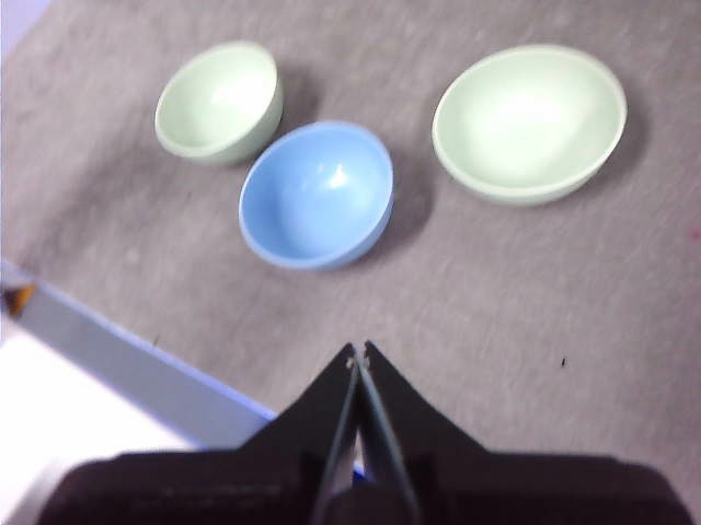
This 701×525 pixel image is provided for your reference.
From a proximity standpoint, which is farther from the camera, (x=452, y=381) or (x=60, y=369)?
(x=60, y=369)

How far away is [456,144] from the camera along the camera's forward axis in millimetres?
410

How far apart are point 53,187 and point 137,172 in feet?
0.398

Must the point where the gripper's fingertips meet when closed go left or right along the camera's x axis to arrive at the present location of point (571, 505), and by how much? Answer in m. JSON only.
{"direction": "right", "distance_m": 0.023}

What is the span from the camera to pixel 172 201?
1.725 ft

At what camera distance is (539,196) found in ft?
1.126

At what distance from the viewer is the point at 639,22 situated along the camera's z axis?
43.8 cm

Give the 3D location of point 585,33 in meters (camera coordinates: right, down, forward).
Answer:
(0.206, -0.208, 0.451)

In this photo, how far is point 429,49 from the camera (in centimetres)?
50.0

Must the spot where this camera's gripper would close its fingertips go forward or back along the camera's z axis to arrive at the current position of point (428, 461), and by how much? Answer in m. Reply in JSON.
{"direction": "back", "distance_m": 0.070}

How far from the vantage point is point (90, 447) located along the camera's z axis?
1.431 ft

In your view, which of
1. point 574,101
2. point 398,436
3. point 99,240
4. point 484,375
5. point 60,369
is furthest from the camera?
point 99,240

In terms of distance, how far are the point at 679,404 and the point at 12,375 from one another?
581 millimetres

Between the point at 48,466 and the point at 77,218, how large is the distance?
0.263 meters

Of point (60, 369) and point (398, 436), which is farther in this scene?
point (60, 369)

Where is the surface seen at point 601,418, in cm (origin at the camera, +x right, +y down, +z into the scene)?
(15.9, 10.3, 32.5)

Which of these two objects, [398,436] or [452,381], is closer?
[398,436]

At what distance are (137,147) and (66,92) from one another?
0.621ft

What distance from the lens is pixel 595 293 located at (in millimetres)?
358

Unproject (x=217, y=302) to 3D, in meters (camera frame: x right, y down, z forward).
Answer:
(-0.131, 0.038, 0.456)

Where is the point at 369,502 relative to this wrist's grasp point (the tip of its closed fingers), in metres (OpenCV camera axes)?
(0.001, 0.004, -0.072)

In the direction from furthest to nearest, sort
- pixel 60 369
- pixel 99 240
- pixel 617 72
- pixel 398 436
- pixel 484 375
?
pixel 99 240 > pixel 60 369 > pixel 617 72 > pixel 484 375 > pixel 398 436

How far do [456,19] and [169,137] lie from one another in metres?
0.312

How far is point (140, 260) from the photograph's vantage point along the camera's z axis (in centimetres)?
50.5

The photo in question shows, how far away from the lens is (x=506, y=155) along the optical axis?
42.1 cm

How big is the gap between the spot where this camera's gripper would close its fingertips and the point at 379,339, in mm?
264

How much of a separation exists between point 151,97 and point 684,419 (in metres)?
0.622
